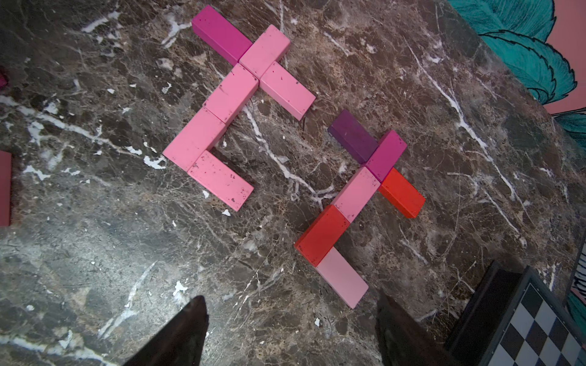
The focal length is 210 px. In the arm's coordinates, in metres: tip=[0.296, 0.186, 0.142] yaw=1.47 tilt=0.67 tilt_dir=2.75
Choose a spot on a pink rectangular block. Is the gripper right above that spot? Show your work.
Pink rectangular block: pixel (346, 282)
Going straight down, the gripper lands at: (263, 260)
Error right in the image ≈ 0.090 m
Error up in the image ≈ -0.022 m
Image right, in the arm's axes = (cos(yaw), sin(yaw)) = (cos(1.47), sin(1.47)) = (0.101, 0.995)
Image up, in the arm's axes = (-sin(yaw), cos(yaw)) = (-0.995, 0.101)
Move = error right × image right + error up × image up = 0.090 × (0.101, 0.995) + (-0.022) × (-0.995, 0.101) = (0.031, 0.087) m
Target = tip + move = (0.296, 0.186) + (0.031, 0.087) = (0.327, 0.273) m
Distance to move = √(0.031² + 0.087²) = 0.092 m
Lined up (within 0.02 m)? 0.092 ≥ 0.02, so no
